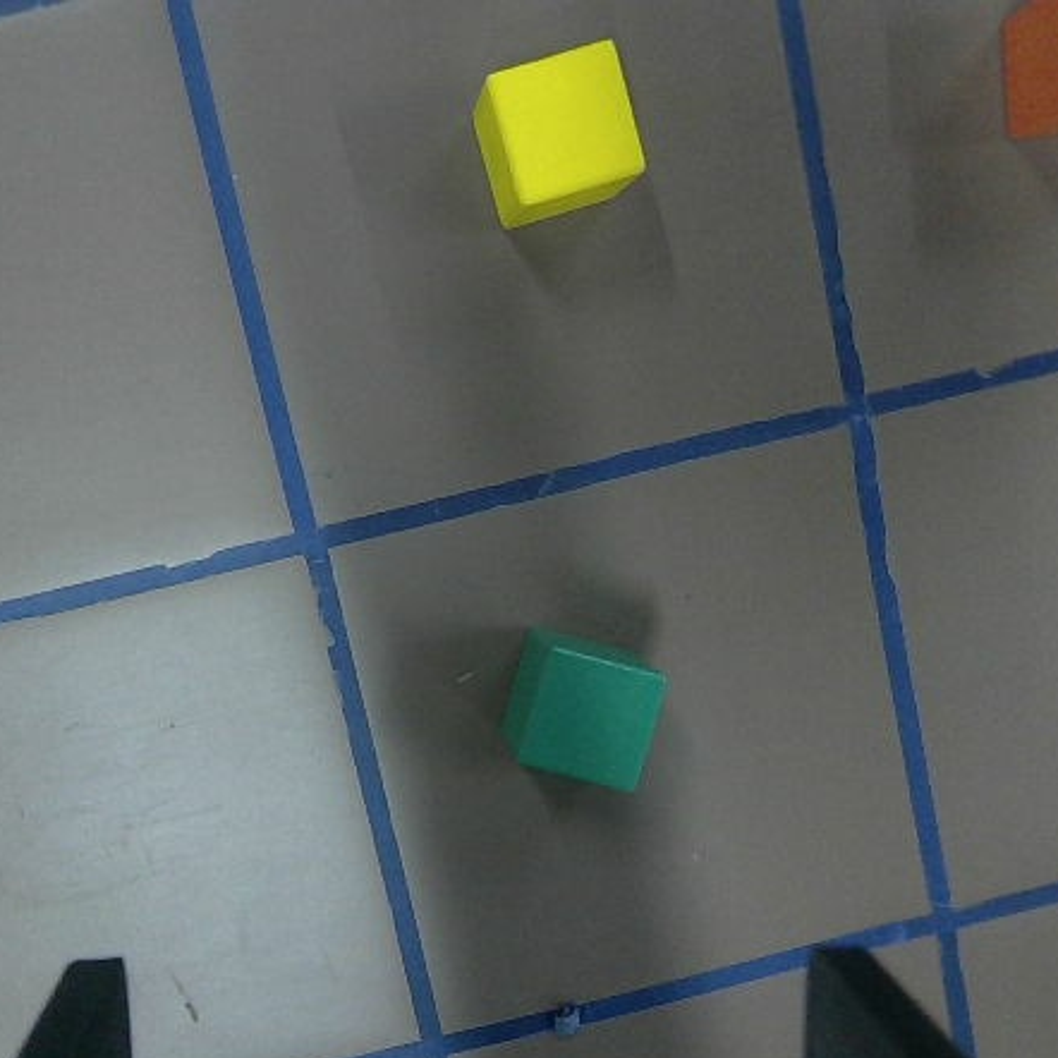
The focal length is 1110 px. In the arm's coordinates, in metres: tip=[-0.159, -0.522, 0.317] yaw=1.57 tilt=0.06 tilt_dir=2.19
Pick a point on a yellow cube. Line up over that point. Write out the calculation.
Yellow cube: pixel (554, 125)
Spot straight below the gripper: (374, 651)
Gap right in the image ~ 0.070 m
Gap up in the image ~ 0.203 m
Image right, in the arm's axes = (cos(yaw), sin(yaw)) = (cos(1.57), sin(1.57)) = (0.001, 1.000)
Image up, in the arm's axes = (-sin(yaw), cos(yaw)) = (-1.000, 0.001)
Move = gap right * image right + gap up * image up = 0.070 * (0.001, 1.000) + 0.203 * (-1.000, 0.001) = (-0.203, 0.070) m
Goal = tip + move = (-0.159, -0.522) + (-0.203, 0.070) = (-0.362, -0.452) m
Distance to move = sqrt((-0.203)**2 + 0.070**2) = 0.215 m
Already lined up (within 0.02 m)? 0.215 >= 0.02, so no
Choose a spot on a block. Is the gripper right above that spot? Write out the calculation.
Block: pixel (582, 719)
Spot straight below the gripper: (374, 651)
Gap right in the image ~ 0.081 m
Gap up in the image ~ -0.023 m
Image right, in the arm's axes = (cos(yaw), sin(yaw)) = (cos(1.57), sin(1.57)) = (0.001, 1.000)
Image up, in the arm's axes = (-sin(yaw), cos(yaw)) = (-1.000, 0.001)
Move = gap right * image right + gap up * image up = 0.081 * (0.001, 1.000) + (-0.023) * (-1.000, 0.001) = (0.023, 0.081) m
Goal = tip + move = (-0.159, -0.522) + (0.023, 0.081) = (-0.136, -0.441) m
Distance to move = sqrt(0.023**2 + 0.081**2) = 0.084 m
Lined up (within 0.02 m)? 0.084 >= 0.02, so no
